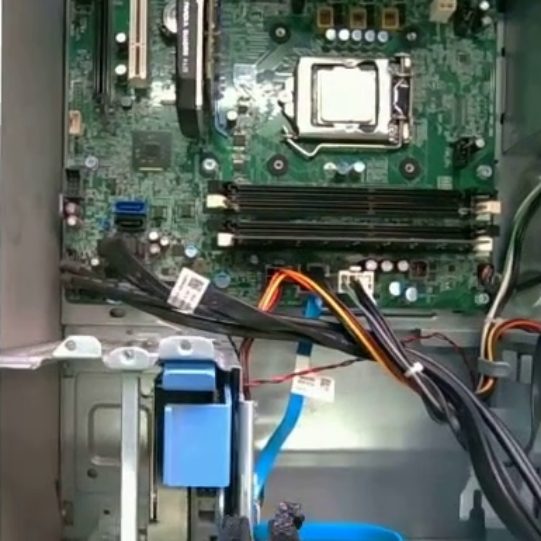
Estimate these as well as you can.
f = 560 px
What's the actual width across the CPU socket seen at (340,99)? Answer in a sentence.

Side to side, the width of the CPU socket seen at (340,99) is about 4.6 cm.

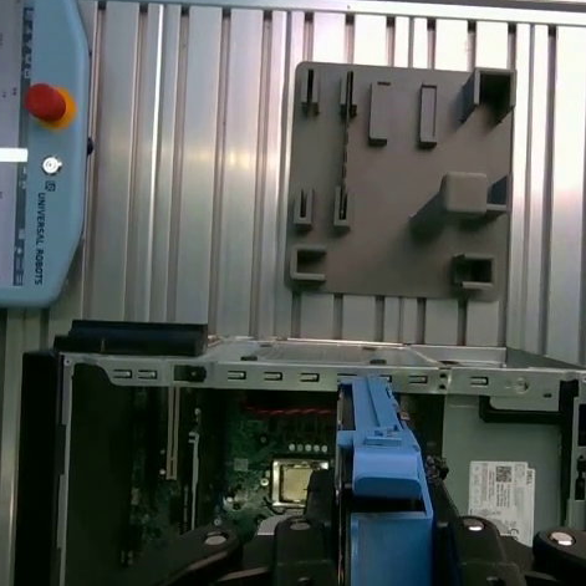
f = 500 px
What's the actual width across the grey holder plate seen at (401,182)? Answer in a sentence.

Side to side, the width of the grey holder plate seen at (401,182) is about 19.9 cm.

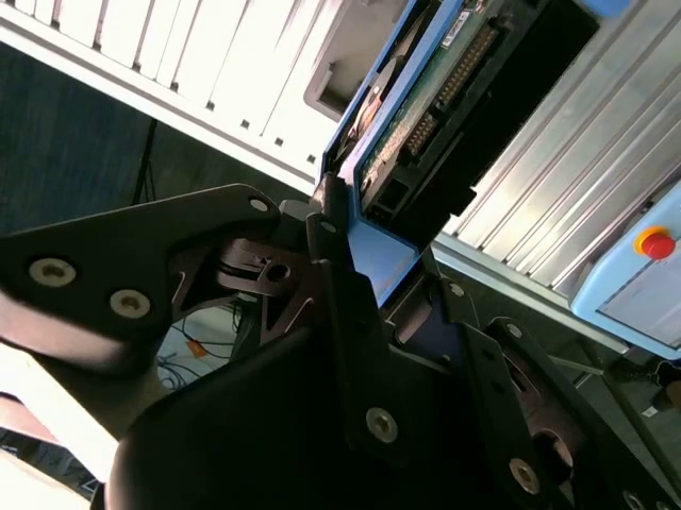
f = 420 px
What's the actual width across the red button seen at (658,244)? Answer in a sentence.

Side to side, the width of the red button seen at (658,244) is about 2.7 cm.

